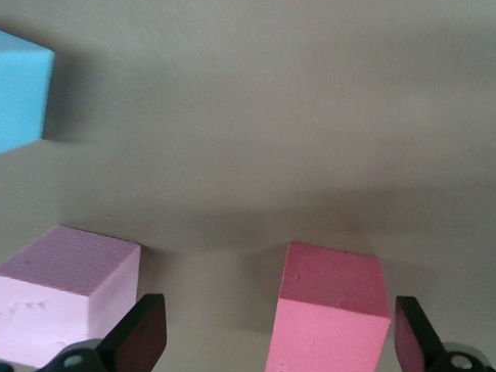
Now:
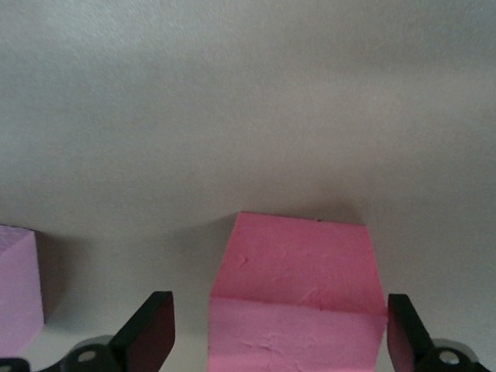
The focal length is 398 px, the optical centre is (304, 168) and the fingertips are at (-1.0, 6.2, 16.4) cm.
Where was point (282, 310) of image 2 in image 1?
[323, 311]
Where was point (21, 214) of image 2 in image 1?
[133, 231]
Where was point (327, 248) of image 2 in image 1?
[351, 272]
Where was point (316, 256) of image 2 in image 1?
[344, 276]
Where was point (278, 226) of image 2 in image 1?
[318, 254]
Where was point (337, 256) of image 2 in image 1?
[359, 277]
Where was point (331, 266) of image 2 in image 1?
[354, 284]
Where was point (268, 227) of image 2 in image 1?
[311, 255]
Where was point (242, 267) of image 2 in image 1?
[296, 282]
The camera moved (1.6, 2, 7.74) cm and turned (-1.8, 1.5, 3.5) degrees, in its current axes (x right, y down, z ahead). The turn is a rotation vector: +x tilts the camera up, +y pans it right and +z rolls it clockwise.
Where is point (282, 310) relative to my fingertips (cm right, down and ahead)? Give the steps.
In image 1: (323, 311)
Lens distortion: small
Without the rotation = (323, 311) rotated by (1.8, -1.5, -3.5) degrees = (321, 296)
Disparity in x = 321 − 282 = 39 px
Pixels from centre = 321 − 304 = 17 px
Depth = (focal length × move right − pixels from centre × move ahead) / disparity = (398 × 1.6 − 17 × 7.74) / 39 = (636.8 − 131.58) / 39 = 505.22 / 39 = 13.0 cm
Right of the camera = (x − centre x) × depth / focal length = (282 − 304) × 13.0 / 398 = -0.7 cm
Down from the camera = (y − centre y) × depth / focal length = (310 − 168) × 13.0 / 398 = 4.6 cm
From the fingertips = (right, down, depth) − fingertips = (-0.7, 4.6, 13.0) − (-1.0, 6.2, 16.4) = (0.3, -1.6, -3.4) cm
Would closing now pinch that exact spot? no
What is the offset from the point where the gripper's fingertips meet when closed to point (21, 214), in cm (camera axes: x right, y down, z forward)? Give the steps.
In image 1: (133, 231)
Lens distortion: small
Without the rotation = (133, 231) rotated by (1.8, -1.5, -3.5) degrees = (125, 230)
Disparity in x = 125 − 21 = 104 px
Pixels from centre = 125 − 304 = -179 px
Depth = (focal length × move right − pixels from centre × move ahead) / disparity = (398 × 1.6 − (-179) × 7.74) / 104 = (636.8 − (-1385.46)) / 104 = 2022.26 / 104 = 19.4 cm
Right of the camera = (x − centre x) × depth / focal length = (21 − 304) × 19.4 / 398 = -13.8 cm
Down from the camera = (y − centre y) × depth / focal length = (214 − 168) × 19.4 / 398 = 2.2 cm
From the fingertips = (right, down, depth) − fingertips = (-13.8, 2.2, 19.4) − (-1.0, 6.2, 16.4) = (-12.8, -4.0, 3.0) cm
Would closing now pinch that exact spot? no
